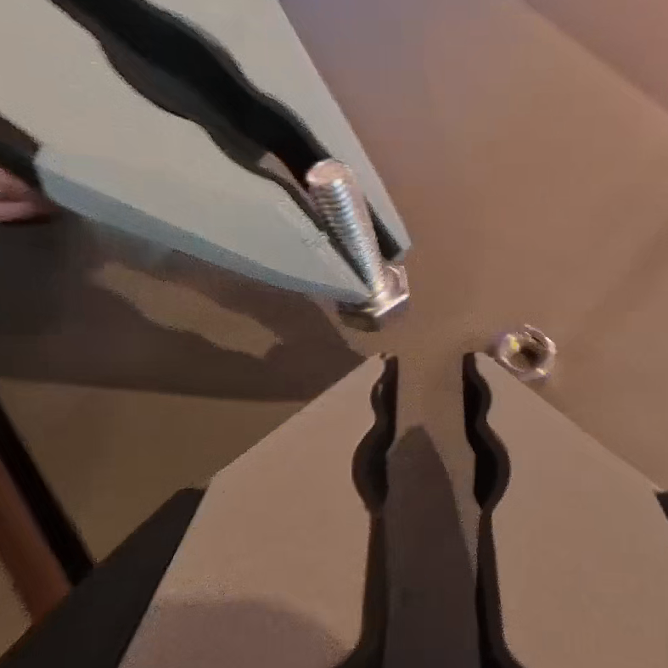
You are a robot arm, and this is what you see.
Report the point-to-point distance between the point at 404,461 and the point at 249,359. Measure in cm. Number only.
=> 5.9
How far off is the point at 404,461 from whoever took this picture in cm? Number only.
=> 18.4
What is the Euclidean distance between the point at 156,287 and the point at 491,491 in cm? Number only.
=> 15.7
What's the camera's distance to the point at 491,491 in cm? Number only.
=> 10.6
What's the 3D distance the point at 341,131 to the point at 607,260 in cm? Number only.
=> 9.6
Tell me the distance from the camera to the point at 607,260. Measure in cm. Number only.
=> 20.1
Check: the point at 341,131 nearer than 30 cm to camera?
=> yes
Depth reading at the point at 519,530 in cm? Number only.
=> 8.3
